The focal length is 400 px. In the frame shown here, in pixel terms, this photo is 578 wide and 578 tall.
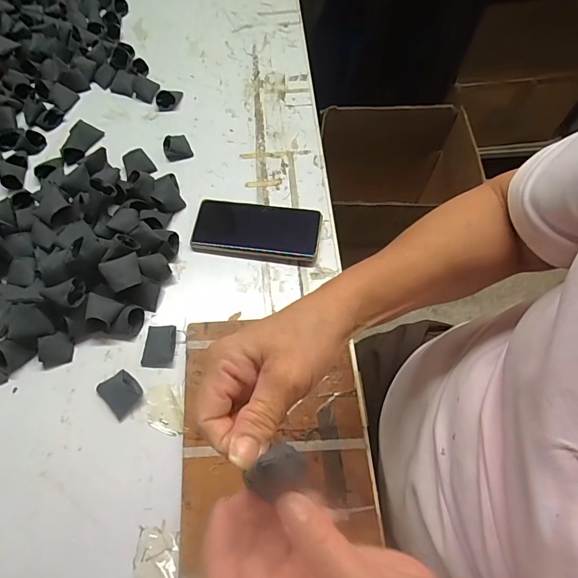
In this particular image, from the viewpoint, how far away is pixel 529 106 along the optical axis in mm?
1228

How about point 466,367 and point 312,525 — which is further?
point 466,367

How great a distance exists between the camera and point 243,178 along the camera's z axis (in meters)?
0.57

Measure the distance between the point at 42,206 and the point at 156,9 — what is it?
0.51 metres

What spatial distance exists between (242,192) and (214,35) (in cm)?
37.3

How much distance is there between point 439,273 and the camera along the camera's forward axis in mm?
304

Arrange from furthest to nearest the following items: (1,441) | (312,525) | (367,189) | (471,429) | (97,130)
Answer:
1. (367,189)
2. (97,130)
3. (1,441)
4. (471,429)
5. (312,525)

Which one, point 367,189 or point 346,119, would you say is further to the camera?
point 367,189

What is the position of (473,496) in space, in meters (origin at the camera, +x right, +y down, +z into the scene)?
(0.131, 0.148, 0.310)

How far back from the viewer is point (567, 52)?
1137mm

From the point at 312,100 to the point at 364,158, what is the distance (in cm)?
63.6

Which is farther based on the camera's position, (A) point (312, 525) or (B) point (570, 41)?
(B) point (570, 41)

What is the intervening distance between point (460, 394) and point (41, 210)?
0.51 meters

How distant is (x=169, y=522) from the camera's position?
0.38 m

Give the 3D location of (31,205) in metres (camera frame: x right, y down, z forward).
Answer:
(-0.351, -0.113, 0.513)

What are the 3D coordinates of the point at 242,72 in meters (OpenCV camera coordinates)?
(-0.081, -0.377, 0.680)

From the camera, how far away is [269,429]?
8.46 inches

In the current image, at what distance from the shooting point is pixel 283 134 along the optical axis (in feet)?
2.00

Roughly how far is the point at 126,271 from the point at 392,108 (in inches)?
36.00

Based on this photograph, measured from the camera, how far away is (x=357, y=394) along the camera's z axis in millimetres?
431

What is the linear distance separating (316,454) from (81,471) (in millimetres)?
235

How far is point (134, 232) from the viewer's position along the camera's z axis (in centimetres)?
47.5

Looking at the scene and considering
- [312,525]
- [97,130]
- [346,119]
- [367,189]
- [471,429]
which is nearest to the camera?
[312,525]
